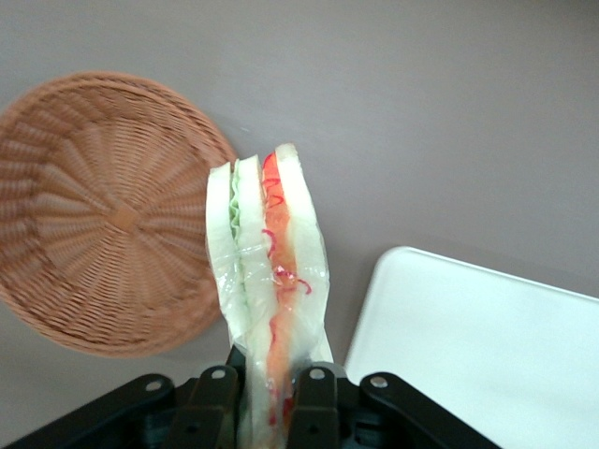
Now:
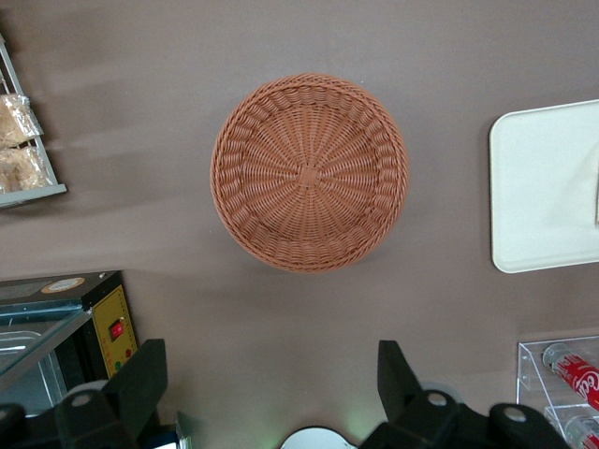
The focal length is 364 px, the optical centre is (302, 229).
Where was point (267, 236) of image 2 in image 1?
[40, 272]
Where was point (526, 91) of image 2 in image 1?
[440, 229]
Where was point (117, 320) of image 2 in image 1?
out of view
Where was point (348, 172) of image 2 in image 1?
[178, 235]
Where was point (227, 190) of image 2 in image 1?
[3, 188]
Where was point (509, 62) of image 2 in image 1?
[432, 186]
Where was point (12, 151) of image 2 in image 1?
out of view
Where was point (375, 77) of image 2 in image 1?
[264, 131]
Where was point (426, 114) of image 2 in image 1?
hidden
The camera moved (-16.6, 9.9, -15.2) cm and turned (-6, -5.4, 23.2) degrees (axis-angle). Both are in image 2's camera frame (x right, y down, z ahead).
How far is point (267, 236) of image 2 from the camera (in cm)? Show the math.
Match in image 1: (40, 272)
Lens distortion: small
With the camera's turn undone = (40, 272) rotated by (6, 5.4, -23.2) degrees = (120, 319)
Disparity in x = 120 - 267 = -147 px
Pixels from centre = 120 - 302 = -182 px
Depth = (focal length * move right - pixels from centre * move ahead) / disparity = (364 * (-16.6) - (-182) * (-15.2)) / (-147) = (-6042.4 - 2766.4) / (-147) = -8808.8 / (-147) = 59.9 cm
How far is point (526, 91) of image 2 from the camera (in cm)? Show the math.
Match in image 1: (440, 229)
Lens distortion: small
With the camera's turn undone = (440, 229) rotated by (6, 5.4, -23.2) degrees = (462, 126)
Disparity in x = 462 - 526 = -64 px
Pixels from centre = 462 - 302 = 160 px
Depth = (focal length * move right - pixels from centre * move ahead) / disparity = (364 * (-16.6) - 160 * (-15.2)) / (-64) = (-6042.4 - (-2432)) / (-64) = -3610.4 / (-64) = 56.4 cm
